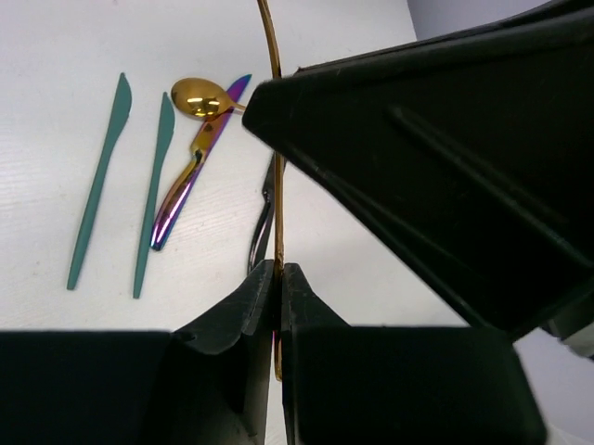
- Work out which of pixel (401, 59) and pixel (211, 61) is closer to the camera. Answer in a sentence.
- It looks like pixel (401, 59) is nearer.
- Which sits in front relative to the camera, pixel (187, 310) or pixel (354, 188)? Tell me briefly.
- pixel (354, 188)
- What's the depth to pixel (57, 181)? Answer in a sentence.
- The camera is 0.275 m from pixel (57, 181).
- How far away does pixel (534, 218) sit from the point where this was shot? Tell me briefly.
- Approximately 0.071 m.
